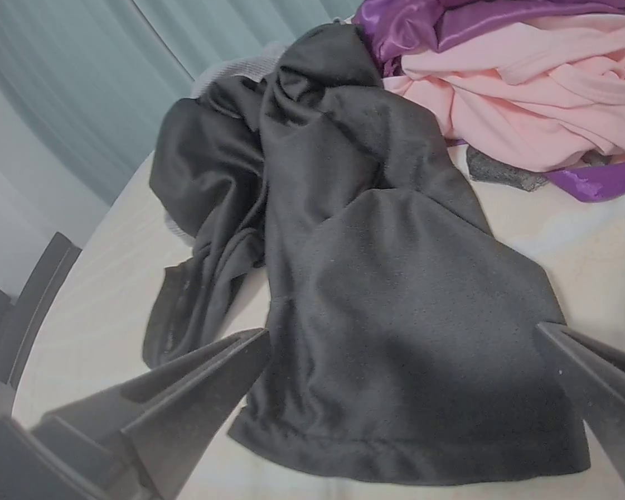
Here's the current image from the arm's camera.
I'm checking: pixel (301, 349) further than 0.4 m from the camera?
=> no
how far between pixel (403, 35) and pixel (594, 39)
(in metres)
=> 0.122 m
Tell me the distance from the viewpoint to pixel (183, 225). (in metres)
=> 0.267 m
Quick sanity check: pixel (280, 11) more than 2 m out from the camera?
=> no
